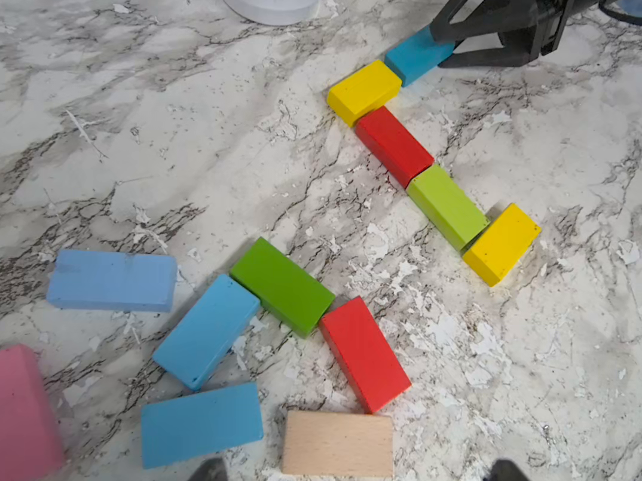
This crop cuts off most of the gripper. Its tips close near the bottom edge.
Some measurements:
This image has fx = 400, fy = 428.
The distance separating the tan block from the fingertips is 131 millimetres.
